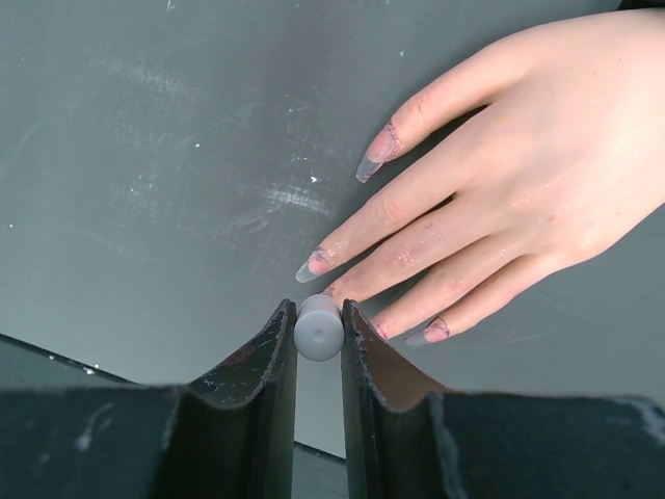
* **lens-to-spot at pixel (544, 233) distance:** 5.7 inches
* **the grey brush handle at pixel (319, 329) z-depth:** 4.6 inches
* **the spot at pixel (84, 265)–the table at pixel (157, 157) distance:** 2.7 inches
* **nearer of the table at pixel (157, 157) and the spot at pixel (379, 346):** the spot at pixel (379, 346)
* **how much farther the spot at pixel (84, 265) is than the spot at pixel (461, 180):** 2.2 inches
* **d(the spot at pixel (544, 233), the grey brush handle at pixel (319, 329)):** 3.5 inches
